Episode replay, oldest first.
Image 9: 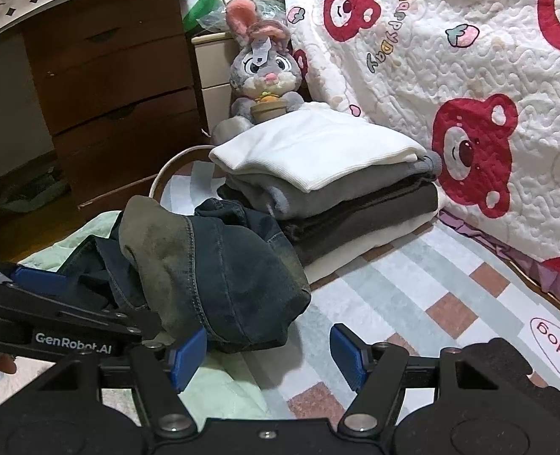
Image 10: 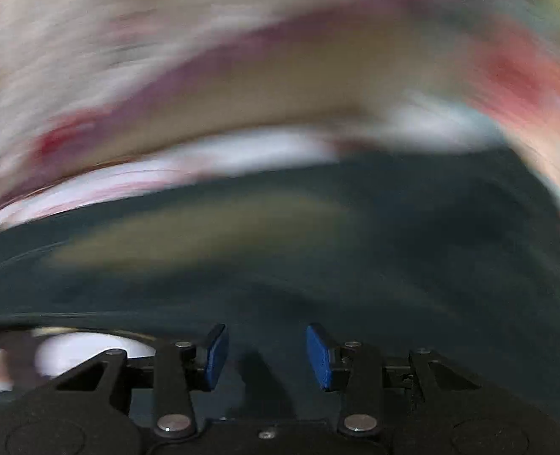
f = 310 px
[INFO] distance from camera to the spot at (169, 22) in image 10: 323 mm.
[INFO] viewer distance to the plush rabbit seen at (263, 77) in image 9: 776 mm.
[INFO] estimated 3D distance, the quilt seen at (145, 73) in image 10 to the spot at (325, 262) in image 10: 344 mm.
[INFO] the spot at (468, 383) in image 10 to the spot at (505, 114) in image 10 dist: 450 mm.
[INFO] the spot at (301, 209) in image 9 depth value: 428 mm.
